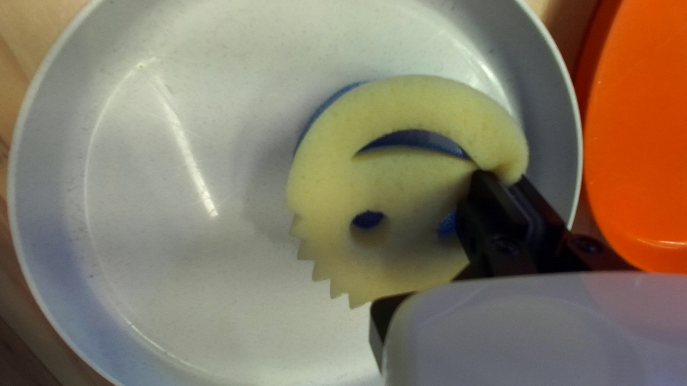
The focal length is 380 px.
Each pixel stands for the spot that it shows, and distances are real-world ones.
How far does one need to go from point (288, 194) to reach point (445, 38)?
0.098 meters

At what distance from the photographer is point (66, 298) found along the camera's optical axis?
16.6 cm

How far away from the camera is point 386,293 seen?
0.170m

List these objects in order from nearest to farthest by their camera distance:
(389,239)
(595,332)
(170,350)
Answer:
(595,332) → (389,239) → (170,350)

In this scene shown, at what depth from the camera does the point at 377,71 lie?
0.168 metres

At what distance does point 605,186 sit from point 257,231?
198 millimetres

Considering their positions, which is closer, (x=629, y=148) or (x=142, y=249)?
(x=142, y=249)

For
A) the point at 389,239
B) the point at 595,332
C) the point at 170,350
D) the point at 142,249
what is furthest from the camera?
the point at 170,350

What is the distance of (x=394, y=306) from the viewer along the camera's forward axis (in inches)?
3.86

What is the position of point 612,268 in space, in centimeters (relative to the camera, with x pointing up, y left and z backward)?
(-1.8, -7.1, -10.0)

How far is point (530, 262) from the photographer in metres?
0.104

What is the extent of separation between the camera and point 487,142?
0.137 meters

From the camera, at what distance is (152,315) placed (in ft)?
0.639

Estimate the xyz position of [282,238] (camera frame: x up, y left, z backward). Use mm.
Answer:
(-20, 31, -193)

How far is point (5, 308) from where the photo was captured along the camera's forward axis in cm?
18.1

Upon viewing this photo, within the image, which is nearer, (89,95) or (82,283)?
(89,95)

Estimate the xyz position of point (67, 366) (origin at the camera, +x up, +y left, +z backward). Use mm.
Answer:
(-89, 145, -201)

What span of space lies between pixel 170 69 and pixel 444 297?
13.8 cm

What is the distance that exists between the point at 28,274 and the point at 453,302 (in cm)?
16.5

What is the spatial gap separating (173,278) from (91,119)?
0.082 meters

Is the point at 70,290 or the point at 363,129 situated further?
the point at 70,290

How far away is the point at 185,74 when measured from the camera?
154mm

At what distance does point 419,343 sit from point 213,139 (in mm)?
132
